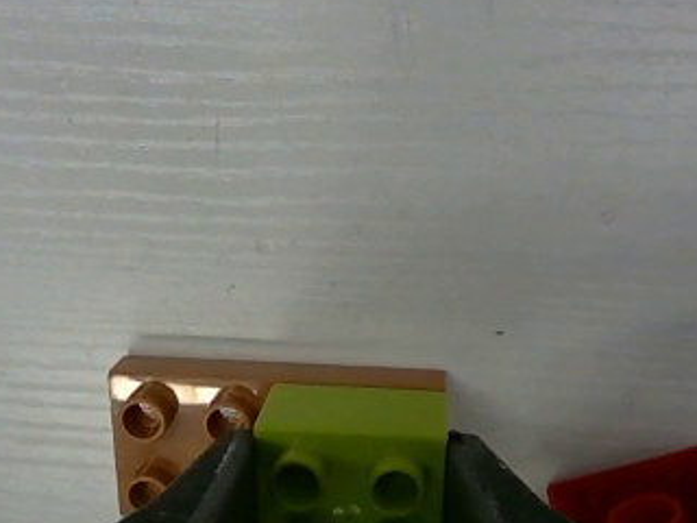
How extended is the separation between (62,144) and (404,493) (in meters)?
0.089

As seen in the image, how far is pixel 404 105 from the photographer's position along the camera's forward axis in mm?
152

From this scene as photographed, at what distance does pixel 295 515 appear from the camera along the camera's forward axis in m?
0.139

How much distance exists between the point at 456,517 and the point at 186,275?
0.234 feet

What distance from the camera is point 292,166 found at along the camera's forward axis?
15.7 centimetres

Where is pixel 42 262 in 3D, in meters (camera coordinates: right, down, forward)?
(-0.059, 0.000, 0.166)

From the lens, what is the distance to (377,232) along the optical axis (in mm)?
158

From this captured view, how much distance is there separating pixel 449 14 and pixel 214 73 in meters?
0.042

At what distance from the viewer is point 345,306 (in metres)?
0.161

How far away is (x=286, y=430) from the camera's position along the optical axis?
137mm

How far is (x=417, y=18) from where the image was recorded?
14.9 centimetres

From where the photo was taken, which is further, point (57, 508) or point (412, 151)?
point (57, 508)

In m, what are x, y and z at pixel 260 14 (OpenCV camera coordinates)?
(-0.015, -0.042, 0.151)

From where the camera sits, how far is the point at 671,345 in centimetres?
15.7

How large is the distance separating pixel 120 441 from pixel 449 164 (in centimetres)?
8.1

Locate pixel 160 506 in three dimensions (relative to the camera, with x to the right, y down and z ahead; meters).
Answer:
(-0.024, 0.031, 0.106)

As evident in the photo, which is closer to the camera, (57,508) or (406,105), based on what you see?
(406,105)

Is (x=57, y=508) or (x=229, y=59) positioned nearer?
(x=229, y=59)

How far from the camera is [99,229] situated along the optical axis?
0.163 metres

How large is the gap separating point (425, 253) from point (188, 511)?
0.234ft

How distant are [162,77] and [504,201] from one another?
2.54 inches
